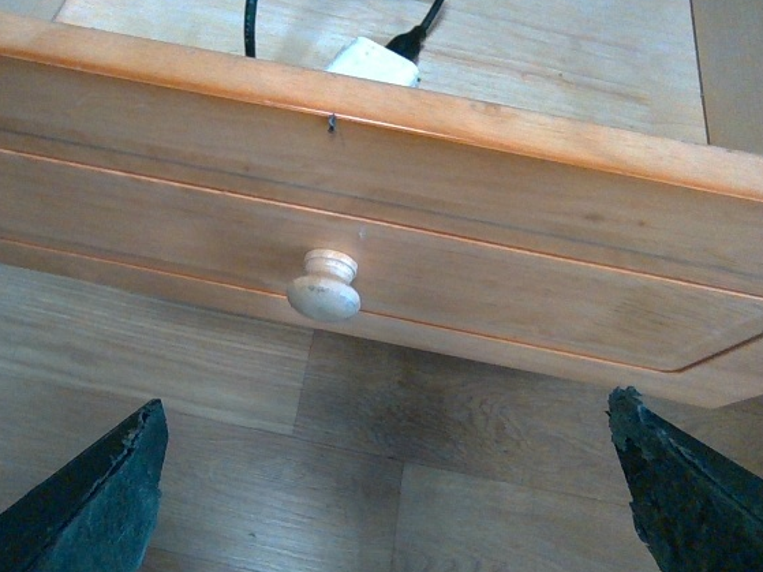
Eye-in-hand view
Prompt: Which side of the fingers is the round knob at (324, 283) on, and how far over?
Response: 1.2cm to the left.

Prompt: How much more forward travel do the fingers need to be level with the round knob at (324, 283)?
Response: ~7.6cm.

